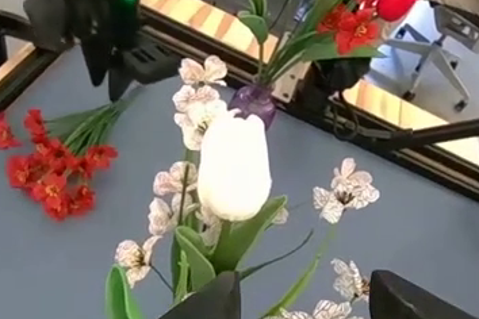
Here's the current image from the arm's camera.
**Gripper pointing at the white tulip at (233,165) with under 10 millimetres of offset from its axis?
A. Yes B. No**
B. No

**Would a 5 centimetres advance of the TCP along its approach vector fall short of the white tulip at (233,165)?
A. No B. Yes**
B. Yes

